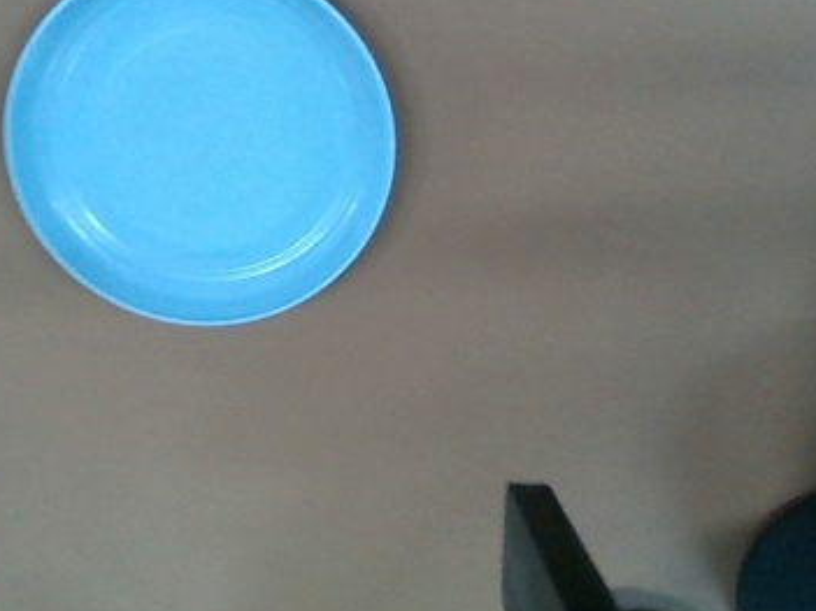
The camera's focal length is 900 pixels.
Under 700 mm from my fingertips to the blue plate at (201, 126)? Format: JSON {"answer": true}
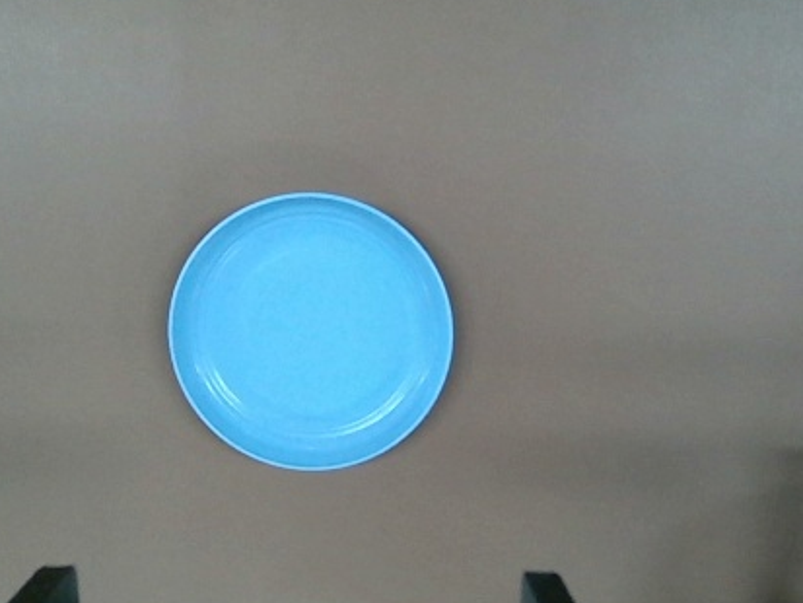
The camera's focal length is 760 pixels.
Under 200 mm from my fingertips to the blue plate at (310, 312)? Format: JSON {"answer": false}
